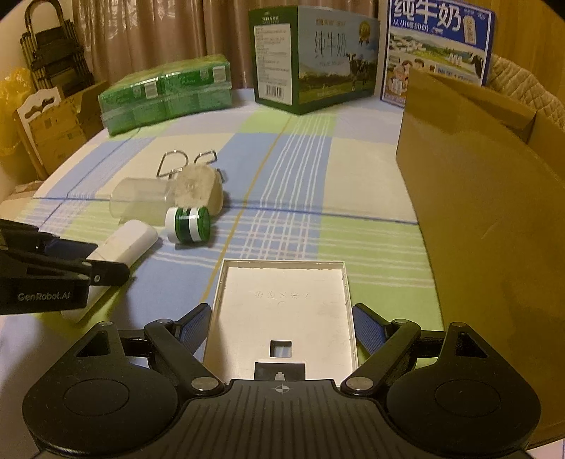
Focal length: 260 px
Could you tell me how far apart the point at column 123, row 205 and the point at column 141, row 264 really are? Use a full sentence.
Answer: The point at column 141, row 264 lies at a distance from the point at column 123, row 205 of about 7.6 centimetres.
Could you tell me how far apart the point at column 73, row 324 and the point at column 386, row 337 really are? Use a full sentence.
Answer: The point at column 386, row 337 lies at a distance from the point at column 73, row 324 of about 22.6 centimetres.
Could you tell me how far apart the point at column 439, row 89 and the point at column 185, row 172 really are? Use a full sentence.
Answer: The point at column 185, row 172 lies at a distance from the point at column 439, row 89 of about 24.0 centimetres.
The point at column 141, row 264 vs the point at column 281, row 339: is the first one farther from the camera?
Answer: Yes.
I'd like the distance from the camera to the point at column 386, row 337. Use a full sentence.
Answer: In camera coordinates, the point at column 386, row 337 has a depth of 9.5 centimetres.
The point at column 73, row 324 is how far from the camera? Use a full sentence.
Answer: The camera is separated from the point at column 73, row 324 by 16.0 centimetres.
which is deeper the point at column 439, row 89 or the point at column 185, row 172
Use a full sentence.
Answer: Of the point at column 439, row 89 and the point at column 185, row 172, the more remote from the camera is the point at column 185, row 172.
